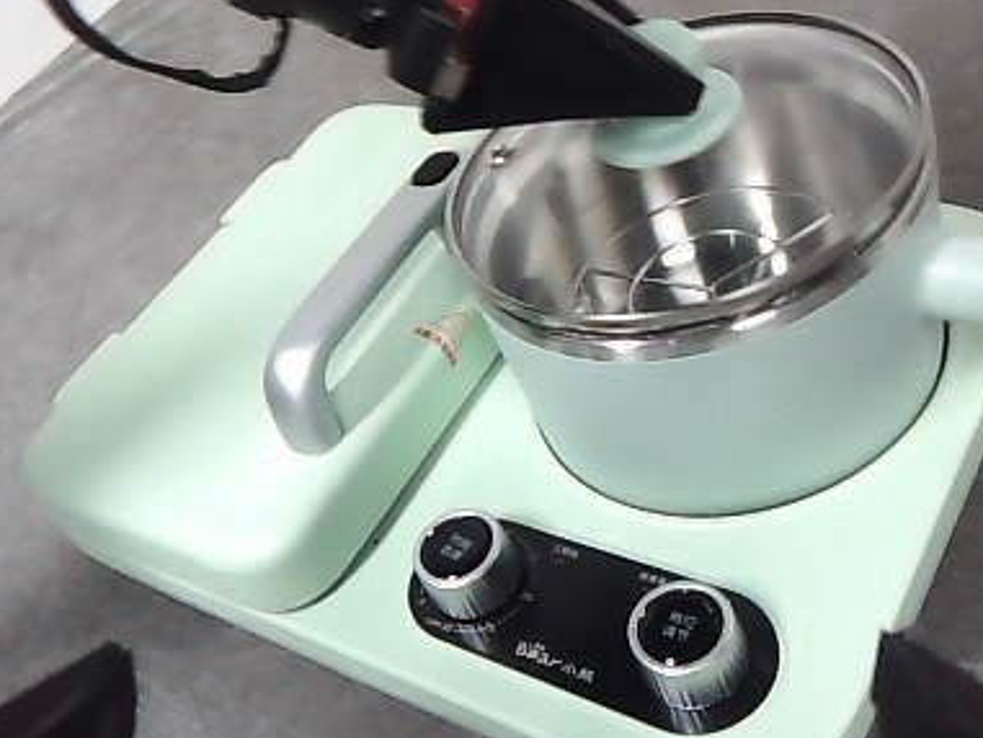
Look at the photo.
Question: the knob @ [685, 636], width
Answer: 0.031 m

